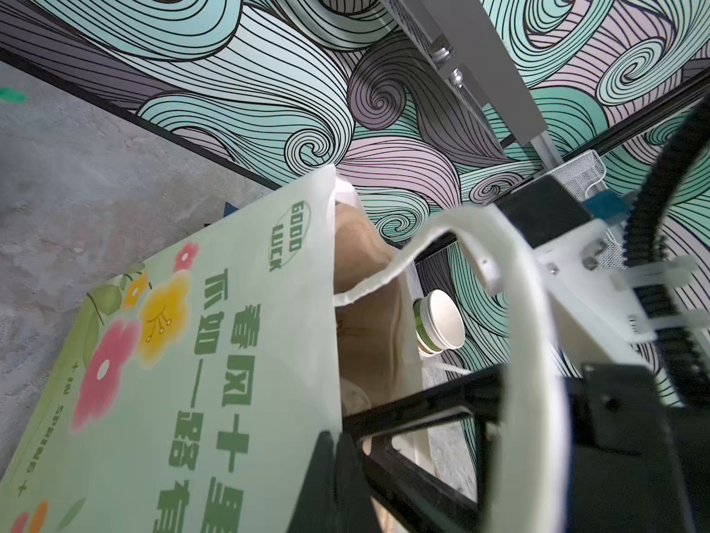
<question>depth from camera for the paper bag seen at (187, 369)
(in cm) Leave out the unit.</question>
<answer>13.9</answer>
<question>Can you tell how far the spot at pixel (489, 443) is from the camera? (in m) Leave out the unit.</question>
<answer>0.101</answer>
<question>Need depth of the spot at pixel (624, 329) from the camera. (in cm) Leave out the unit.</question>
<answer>11.9</answer>
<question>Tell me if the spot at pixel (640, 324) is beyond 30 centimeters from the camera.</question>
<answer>no</answer>
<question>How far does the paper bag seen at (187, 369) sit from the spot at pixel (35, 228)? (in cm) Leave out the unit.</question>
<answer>29.6</answer>
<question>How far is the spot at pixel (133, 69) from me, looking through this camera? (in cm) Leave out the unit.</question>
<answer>39.9</answer>
